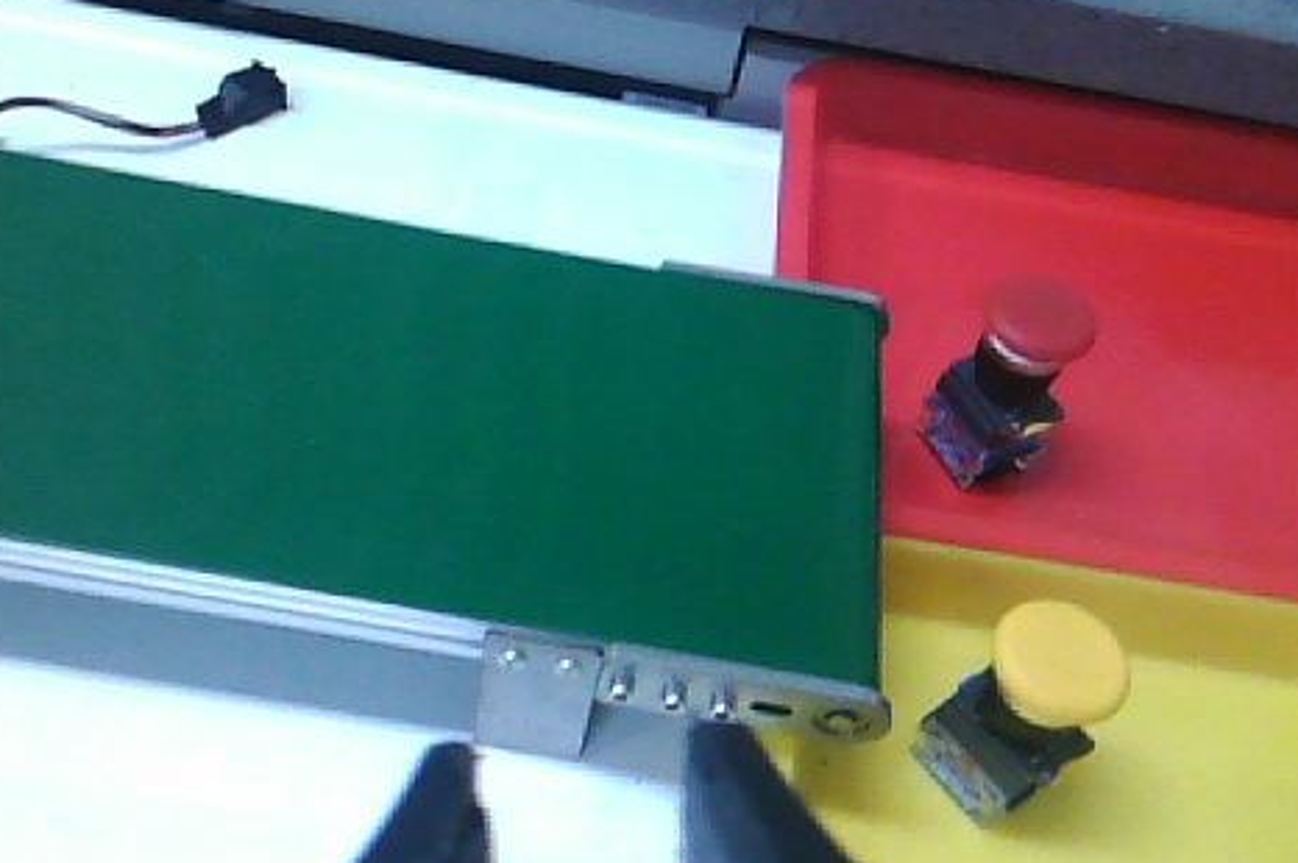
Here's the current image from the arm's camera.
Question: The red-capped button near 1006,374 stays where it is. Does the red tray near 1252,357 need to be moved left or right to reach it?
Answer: Left.

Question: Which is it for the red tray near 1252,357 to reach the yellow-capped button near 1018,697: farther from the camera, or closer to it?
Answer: Closer.

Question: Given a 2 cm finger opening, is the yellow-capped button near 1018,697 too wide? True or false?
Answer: True.

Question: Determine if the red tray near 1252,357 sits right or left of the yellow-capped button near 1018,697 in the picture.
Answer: Right.

